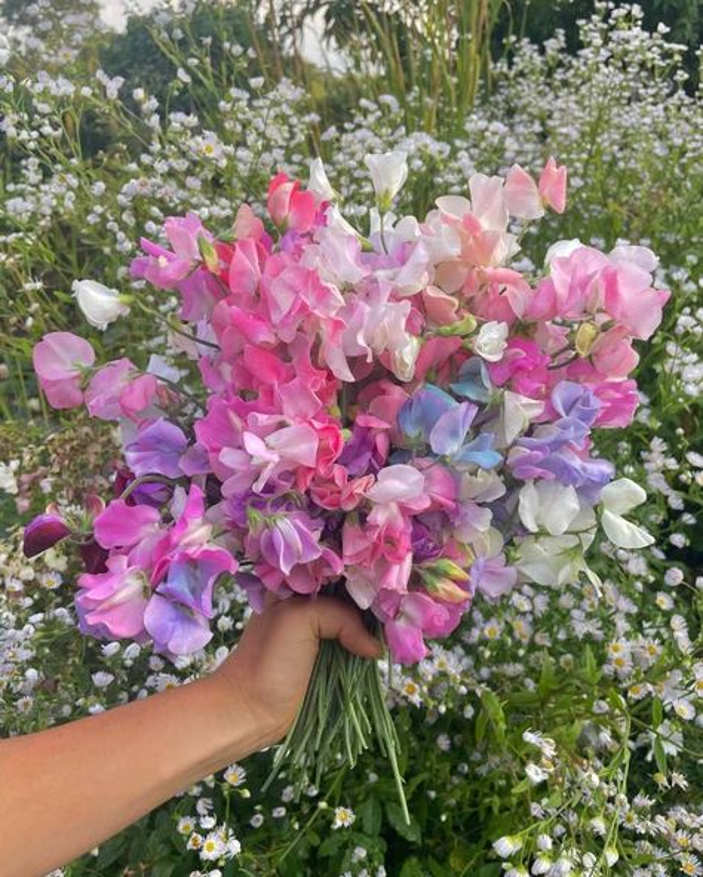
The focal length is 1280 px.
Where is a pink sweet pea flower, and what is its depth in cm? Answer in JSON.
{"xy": [113, 600], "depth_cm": 70.6}
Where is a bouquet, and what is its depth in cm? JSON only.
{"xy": [355, 424], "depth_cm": 75.1}
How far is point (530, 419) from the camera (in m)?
0.738
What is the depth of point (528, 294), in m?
0.748
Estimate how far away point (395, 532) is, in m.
0.721
